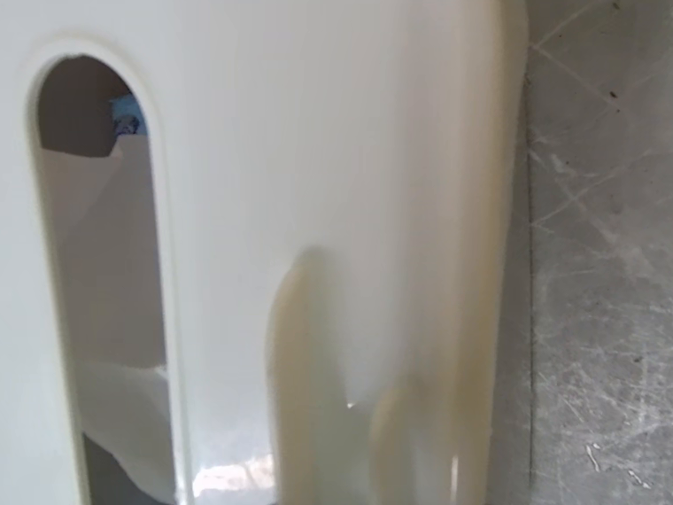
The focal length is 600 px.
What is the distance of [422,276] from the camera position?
83 mm

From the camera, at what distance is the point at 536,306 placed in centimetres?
19.9

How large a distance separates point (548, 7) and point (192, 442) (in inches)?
5.81

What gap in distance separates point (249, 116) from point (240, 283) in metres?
0.025

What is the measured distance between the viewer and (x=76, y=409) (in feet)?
0.381

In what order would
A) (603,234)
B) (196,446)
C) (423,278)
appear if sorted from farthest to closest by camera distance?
1. (603,234)
2. (196,446)
3. (423,278)

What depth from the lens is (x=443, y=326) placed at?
8.4 centimetres

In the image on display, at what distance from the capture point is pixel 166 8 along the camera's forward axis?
0.274 feet

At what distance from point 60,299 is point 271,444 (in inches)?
1.83

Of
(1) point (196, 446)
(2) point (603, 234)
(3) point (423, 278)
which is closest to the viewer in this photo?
(3) point (423, 278)

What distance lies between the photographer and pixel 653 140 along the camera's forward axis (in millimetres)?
170

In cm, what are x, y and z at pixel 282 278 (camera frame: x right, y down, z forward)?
(-0.8, 0.3, 9.2)

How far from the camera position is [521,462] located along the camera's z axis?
218mm

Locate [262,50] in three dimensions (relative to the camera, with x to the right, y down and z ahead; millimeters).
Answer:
(-10, -26, 81)

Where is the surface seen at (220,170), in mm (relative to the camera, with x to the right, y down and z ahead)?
(-17, -12, 89)

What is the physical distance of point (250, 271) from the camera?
94 millimetres

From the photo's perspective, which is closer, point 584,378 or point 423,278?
point 423,278

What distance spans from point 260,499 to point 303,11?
0.073m

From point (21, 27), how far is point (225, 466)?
0.242 ft

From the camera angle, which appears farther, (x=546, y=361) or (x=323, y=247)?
(x=546, y=361)

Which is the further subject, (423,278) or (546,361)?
(546,361)

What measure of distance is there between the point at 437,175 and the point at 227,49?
34 millimetres

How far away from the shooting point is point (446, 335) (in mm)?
85
